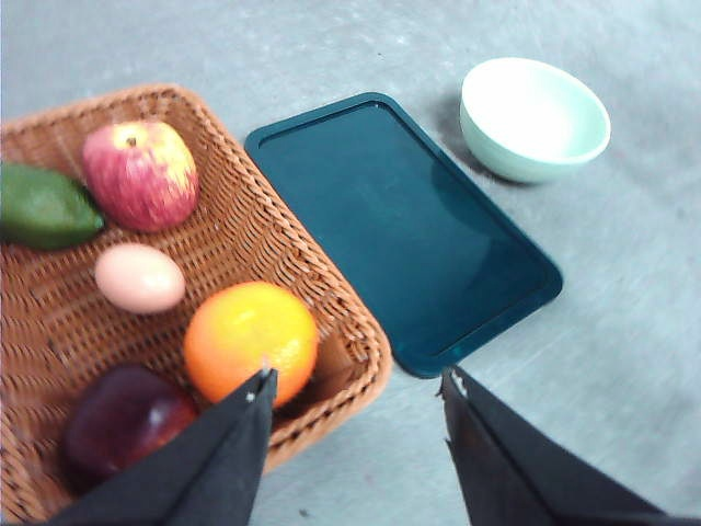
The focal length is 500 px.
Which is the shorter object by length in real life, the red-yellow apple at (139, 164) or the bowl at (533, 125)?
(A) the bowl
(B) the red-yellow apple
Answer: (B)
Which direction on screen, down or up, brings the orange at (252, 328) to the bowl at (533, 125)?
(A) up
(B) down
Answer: (A)
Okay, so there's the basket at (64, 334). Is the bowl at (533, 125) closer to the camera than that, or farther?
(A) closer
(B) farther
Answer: (B)
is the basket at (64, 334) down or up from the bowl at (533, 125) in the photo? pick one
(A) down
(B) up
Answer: (A)
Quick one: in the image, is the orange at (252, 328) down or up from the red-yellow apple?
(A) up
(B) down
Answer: (B)
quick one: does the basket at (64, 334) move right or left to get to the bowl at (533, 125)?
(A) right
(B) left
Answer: (A)
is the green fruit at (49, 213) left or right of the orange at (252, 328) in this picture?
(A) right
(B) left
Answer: (B)
